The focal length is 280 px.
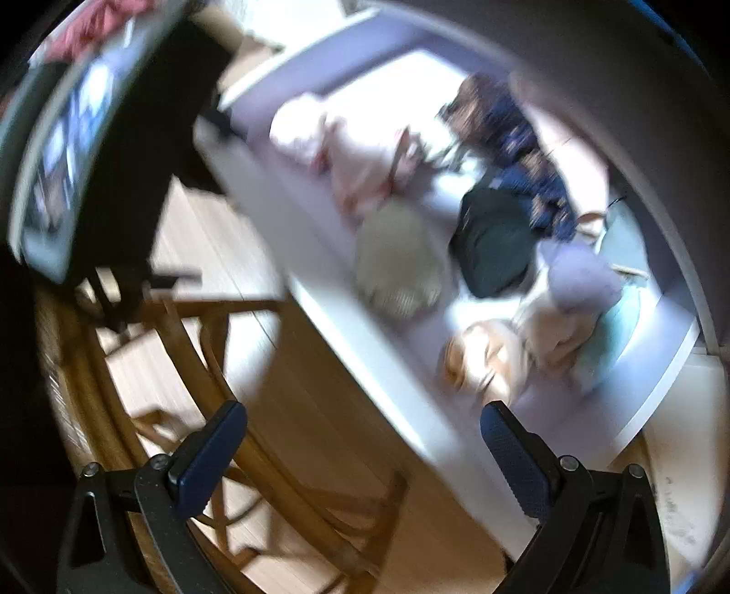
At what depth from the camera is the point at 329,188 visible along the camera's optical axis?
267 mm

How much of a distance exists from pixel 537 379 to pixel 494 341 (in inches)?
2.56

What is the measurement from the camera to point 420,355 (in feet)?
0.760

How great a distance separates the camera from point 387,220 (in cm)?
20.7

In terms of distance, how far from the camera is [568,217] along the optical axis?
0.167 metres

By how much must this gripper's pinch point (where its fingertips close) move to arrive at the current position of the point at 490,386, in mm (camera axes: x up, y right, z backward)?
(-11, 89, -53)

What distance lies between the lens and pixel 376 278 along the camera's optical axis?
205mm

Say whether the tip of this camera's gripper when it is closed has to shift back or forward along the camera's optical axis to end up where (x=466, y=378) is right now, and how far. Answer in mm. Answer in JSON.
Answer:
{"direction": "forward", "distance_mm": 58}

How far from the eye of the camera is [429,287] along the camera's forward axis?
0.207 m

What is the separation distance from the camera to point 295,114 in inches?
8.46

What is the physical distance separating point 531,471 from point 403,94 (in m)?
0.350

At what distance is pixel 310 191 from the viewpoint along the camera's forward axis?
270 mm

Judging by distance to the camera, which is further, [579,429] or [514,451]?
[579,429]

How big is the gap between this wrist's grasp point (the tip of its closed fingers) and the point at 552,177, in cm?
21.1

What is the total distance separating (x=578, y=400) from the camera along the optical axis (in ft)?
0.633

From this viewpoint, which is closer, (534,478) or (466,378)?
(534,478)

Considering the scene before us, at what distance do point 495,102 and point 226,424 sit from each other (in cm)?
25.0

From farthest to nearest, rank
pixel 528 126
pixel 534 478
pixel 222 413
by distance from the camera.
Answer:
1. pixel 528 126
2. pixel 222 413
3. pixel 534 478

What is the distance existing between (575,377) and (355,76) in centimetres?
37.3

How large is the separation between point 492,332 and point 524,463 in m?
0.136

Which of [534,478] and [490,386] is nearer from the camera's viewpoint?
[534,478]

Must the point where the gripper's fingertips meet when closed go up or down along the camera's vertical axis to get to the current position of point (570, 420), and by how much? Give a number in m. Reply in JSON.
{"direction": "down", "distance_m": 0.054}

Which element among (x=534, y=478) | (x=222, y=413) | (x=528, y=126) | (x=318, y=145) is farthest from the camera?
(x=318, y=145)

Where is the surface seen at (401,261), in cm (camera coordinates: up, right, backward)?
(4.2, 2.8, -20.4)

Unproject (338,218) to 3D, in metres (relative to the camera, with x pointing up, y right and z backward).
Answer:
(0.097, -0.024, -0.261)

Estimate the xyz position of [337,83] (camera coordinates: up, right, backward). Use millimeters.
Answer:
(256, -28, -227)
